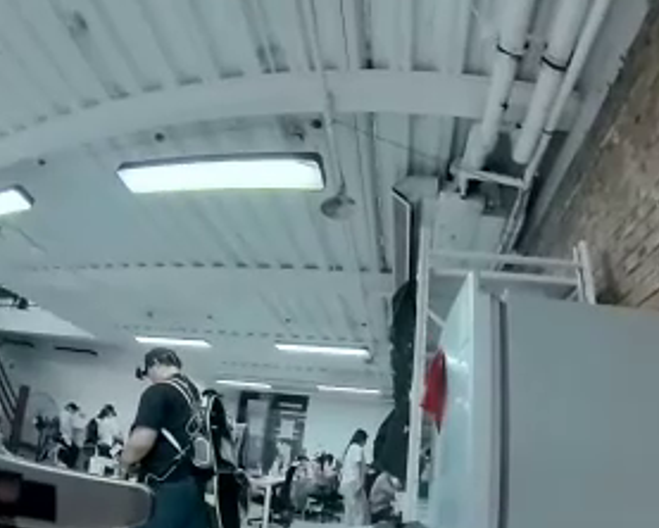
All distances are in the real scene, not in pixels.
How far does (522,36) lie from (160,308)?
4120 millimetres

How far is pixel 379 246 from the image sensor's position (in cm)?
291.8

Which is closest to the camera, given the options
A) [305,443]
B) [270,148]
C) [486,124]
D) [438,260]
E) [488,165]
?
[438,260]

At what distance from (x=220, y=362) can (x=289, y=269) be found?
6.404ft

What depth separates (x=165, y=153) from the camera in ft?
7.863

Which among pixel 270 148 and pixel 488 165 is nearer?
pixel 488 165

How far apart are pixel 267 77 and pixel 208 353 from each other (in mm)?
3457

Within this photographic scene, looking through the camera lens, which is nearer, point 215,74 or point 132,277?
point 215,74

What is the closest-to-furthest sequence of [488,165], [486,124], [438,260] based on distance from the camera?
[438,260] < [486,124] < [488,165]

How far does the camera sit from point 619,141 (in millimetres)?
1018

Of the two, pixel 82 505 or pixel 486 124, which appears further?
pixel 486 124

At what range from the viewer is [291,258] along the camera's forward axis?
10.543 feet

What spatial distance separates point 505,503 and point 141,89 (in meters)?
2.507

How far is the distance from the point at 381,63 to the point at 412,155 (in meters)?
0.609

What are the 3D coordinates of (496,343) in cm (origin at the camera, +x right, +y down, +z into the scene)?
(24.5, 11.2, 48.2)

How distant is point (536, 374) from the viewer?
448mm

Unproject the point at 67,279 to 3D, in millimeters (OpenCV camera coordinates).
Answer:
(-3019, 59, 3864)

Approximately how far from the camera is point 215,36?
172.3cm

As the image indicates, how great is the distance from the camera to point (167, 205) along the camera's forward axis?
9.306 ft

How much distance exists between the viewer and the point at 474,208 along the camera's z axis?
1908 mm

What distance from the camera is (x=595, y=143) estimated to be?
3.923 ft

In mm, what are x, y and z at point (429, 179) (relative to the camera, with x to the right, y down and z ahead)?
(578, -517, 2109)

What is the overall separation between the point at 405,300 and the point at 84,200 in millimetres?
2965
